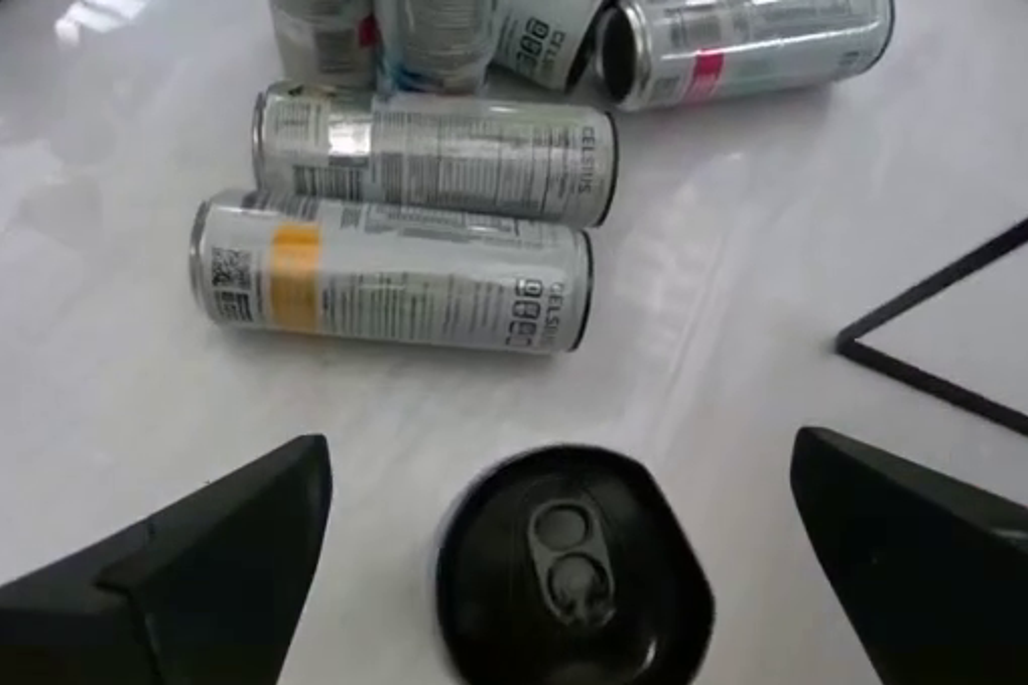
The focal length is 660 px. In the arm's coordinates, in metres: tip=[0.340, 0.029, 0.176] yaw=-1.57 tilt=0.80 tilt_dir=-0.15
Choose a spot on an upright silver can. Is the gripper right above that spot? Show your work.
Upright silver can: at (571, 585)
Going straight down, the gripper lands at: (536, 498)
Offset right in the image ~ 0.006 m
Offset up in the image ~ -0.016 m
Image right, in the arm's axes = (cos(yaw), sin(yaw)) = (cos(-1.57), sin(-1.57)) = (0.001, -1.000)
Image up, in the arm's axes = (-sin(yaw), cos(yaw)) = (1.000, 0.001)
Move = offset right * image right + offset up * image up = 0.006 * (0.001, -1.000) + (-0.016) * (1.000, 0.001) = (-0.016, -0.006) m
Goal = tip + move = (0.340, 0.029) + (-0.016, -0.006) = (0.324, 0.023) m
Length of the move = sqrt((-0.016)**2 + (-0.006)**2) = 0.017 m
Lined up (within 0.02 m)? 0.017 < 0.02, so yes
